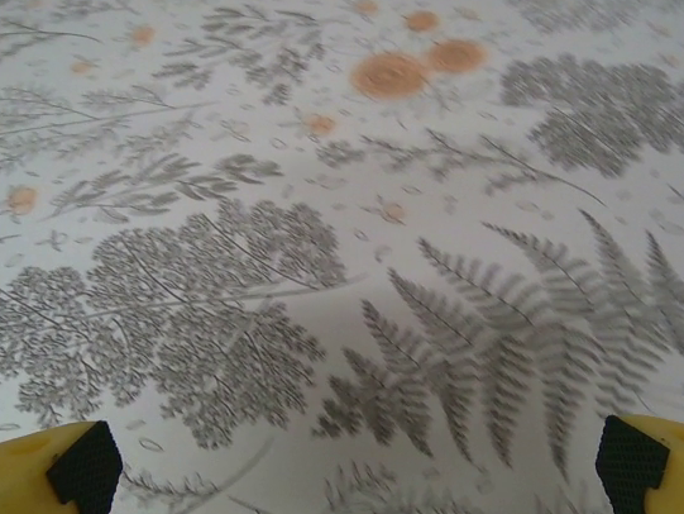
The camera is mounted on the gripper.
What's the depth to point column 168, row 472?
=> 6.5 inches
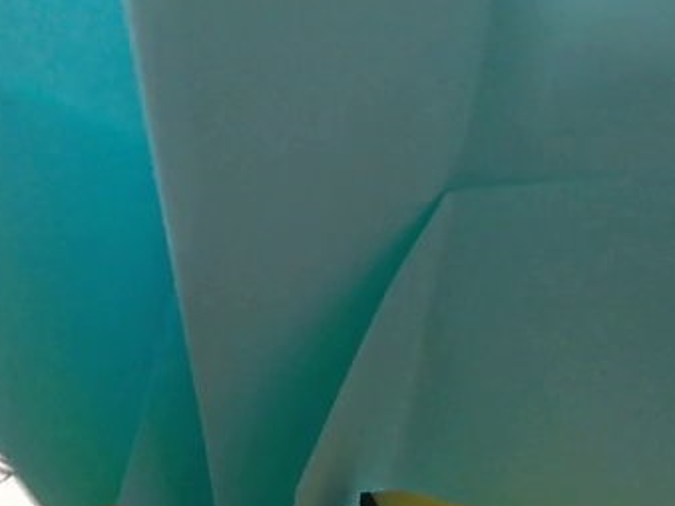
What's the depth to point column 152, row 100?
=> 3.0 inches
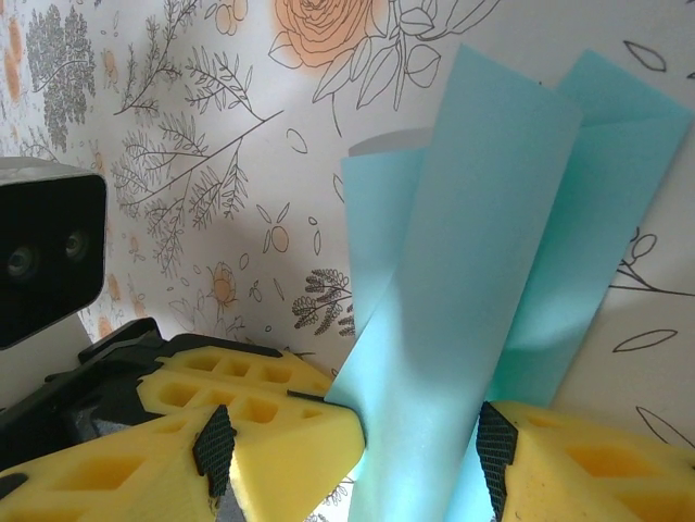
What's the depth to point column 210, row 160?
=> 6.6 inches
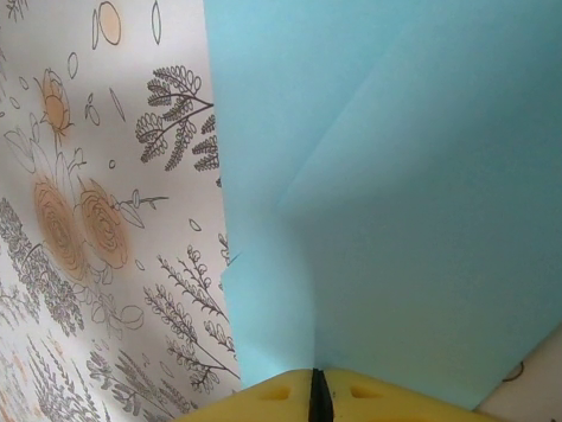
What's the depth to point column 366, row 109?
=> 2.6 inches
